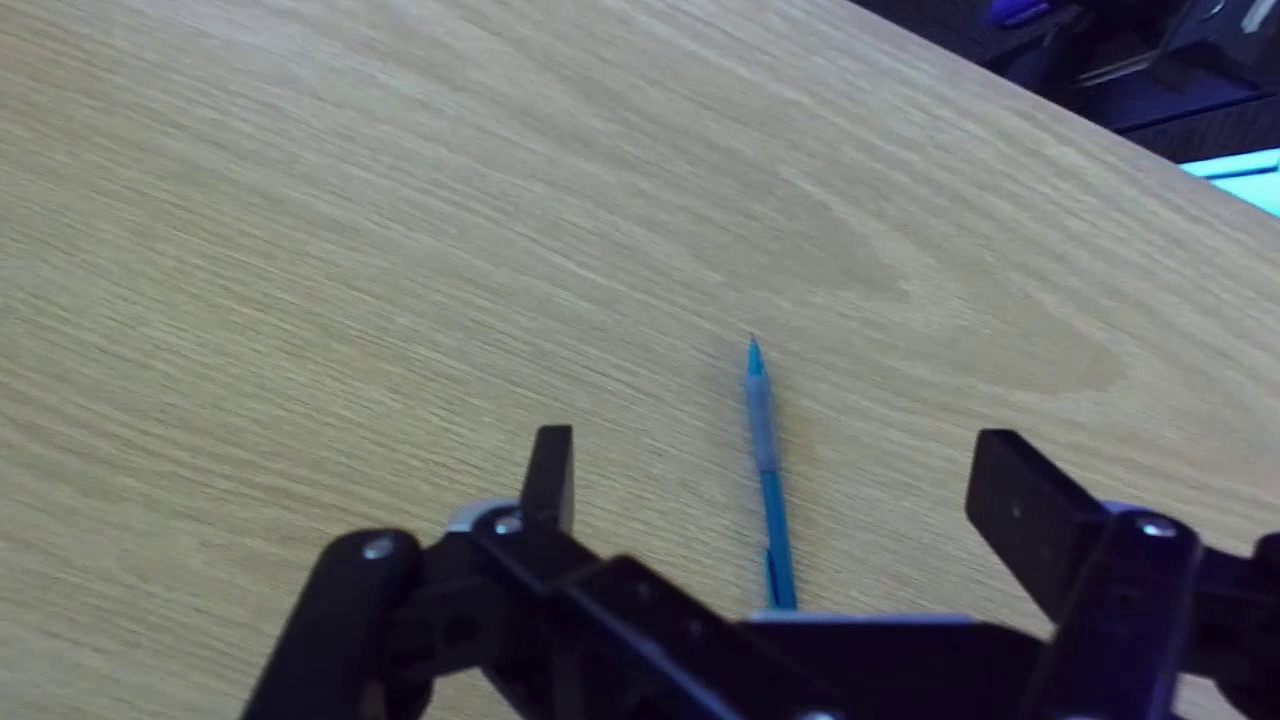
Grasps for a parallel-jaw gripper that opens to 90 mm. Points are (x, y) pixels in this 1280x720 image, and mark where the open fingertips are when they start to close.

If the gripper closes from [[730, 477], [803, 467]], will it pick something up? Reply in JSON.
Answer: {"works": true}

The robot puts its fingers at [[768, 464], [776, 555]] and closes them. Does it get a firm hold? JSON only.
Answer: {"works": false, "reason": "too_narrow"}

